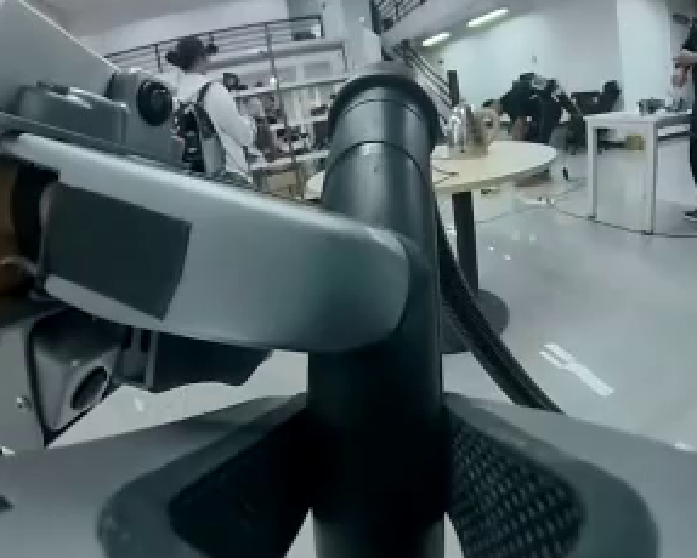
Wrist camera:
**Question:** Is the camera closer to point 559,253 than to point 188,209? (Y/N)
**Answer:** N

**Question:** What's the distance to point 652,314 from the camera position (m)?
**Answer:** 1.31 meters

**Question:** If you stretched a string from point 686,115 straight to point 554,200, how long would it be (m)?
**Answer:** 1.31 meters

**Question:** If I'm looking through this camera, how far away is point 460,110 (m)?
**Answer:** 1.24 meters

